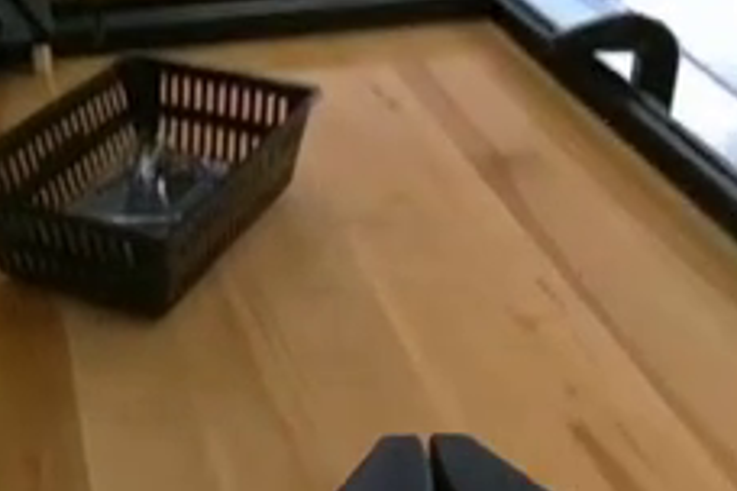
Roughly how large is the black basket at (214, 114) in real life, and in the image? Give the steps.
Actual span ~ 16.8 cm
Opposite edges: (8, 270), (298, 87)
Span in pixels = sqrt((298 - 8)**2 + (270 - 87)**2) = 343 px
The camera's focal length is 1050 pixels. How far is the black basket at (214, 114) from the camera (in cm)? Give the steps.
Distance from the camera = focal length * actual span / span in pixels = 1050 * 16.8 / 343 = 51.4 cm
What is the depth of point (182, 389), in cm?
41.1
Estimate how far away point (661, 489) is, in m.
0.373
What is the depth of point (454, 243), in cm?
50.3
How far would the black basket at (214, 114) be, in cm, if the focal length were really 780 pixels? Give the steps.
Distance from the camera = focal length * actual span / span in pixels = 780 * 16.8 / 343 = 38.2 cm
